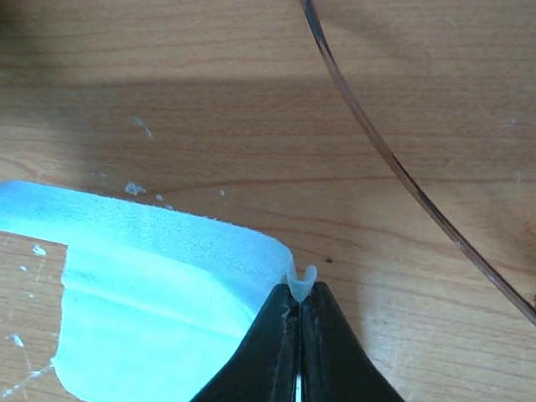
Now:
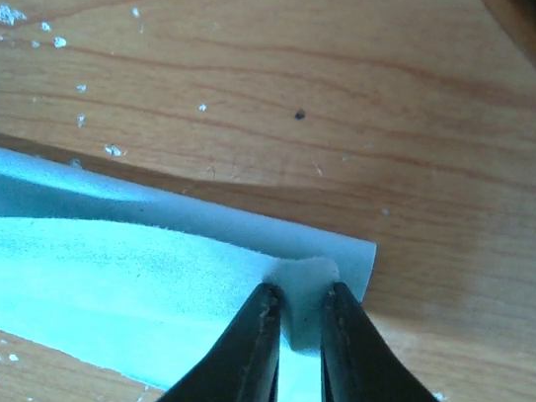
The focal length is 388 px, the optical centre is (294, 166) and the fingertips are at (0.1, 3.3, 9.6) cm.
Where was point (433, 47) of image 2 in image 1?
[411, 223]
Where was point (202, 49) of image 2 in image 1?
[265, 217]
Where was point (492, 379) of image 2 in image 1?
out of view
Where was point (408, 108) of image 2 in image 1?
[398, 258]
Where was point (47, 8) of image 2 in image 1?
[161, 186]
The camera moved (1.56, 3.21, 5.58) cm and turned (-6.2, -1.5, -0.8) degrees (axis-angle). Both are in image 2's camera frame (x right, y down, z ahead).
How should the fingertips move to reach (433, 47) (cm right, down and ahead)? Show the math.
Same point in image 1: (411, 223)
Lens distortion: small
Without the rotation = (411, 223) rotated by (6.2, 1.5, 0.8) degrees = (420, 183)
Disparity in y = 183 - 47 = 136 px
Pixels from centre = 183 - 166 = 17 px
Depth = (focal length * move down - pixels from centre * move ahead) / disparity = (388 * 3.21 - 17 * 5.58) / 136 = (1245.48 - 94.86) / 136 = 1150.62 / 136 = 8.5 cm
Right of the camera = (x - centre x) * depth / focal length = (433 - 294) * 8.5 / 388 = 3.0 cm
Down from the camera = (y - centre y) * depth / focal length = (47 - 166) * 8.5 / 388 = -2.6 cm
From the fingertips = (right, down, depth) - fingertips = (3.0, -2.6, 8.5) - (0.1, 3.3, 9.6) = (2.9, -5.9, -1.1) cm
Would the fingertips close on that exact spot? no
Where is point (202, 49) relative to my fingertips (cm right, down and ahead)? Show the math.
Same point in image 1: (265, 217)
Lens distortion: small
Without the rotation = (265, 217) rotated by (6.2, 1.5, 0.8) degrees = (275, 174)
Disparity in y = 174 - 49 = 125 px
Pixels from centre = 174 - 166 = 8 px
Depth = (focal length * move down - pixels from centre * move ahead) / disparity = (388 * 3.21 - 8 * 5.58) / 125 = (1245.48 - 44.64) / 125 = 1200.84 / 125 = 9.6 cm
Right of the camera = (x - centre x) * depth / focal length = (202 - 294) * 9.6 / 388 = -2.3 cm
Down from the camera = (y - centre y) * depth / focal length = (49 - 166) * 9.6 / 388 = -2.9 cm
From the fingertips = (right, down, depth) - fingertips = (-2.3, -2.9, 9.6) - (0.1, 3.3, 9.6) = (-2.4, -6.2, 0.0) cm
Would the fingertips close on that exact spot? no
